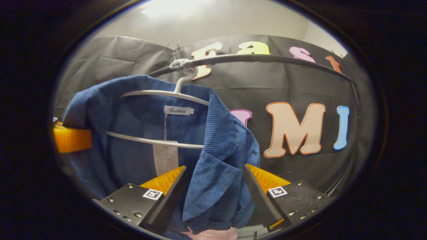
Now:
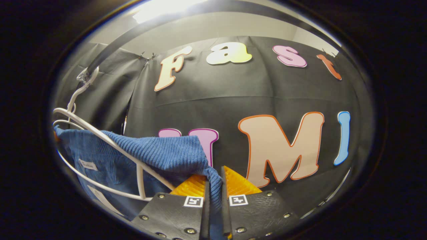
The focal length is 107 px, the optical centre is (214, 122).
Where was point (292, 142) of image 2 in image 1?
[301, 122]
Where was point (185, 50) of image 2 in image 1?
[215, 45]
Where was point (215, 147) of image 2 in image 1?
[248, 123]
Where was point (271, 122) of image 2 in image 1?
[287, 107]
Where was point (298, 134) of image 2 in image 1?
[305, 117]
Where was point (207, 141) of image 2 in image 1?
[243, 118]
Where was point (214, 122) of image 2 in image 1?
[247, 105]
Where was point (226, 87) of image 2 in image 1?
[255, 80]
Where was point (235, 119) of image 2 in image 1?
[263, 104]
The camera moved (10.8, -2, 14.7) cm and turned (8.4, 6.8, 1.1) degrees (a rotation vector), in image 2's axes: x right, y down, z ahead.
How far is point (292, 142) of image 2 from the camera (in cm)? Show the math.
Match in image 1: (301, 122)
Lens distortion: too large to triangulate
Estimated depth ≈ 29.2 cm
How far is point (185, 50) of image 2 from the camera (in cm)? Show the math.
Match in image 1: (215, 45)
Lens distortion: too large to triangulate
Estimated depth ≈ 53.9 cm
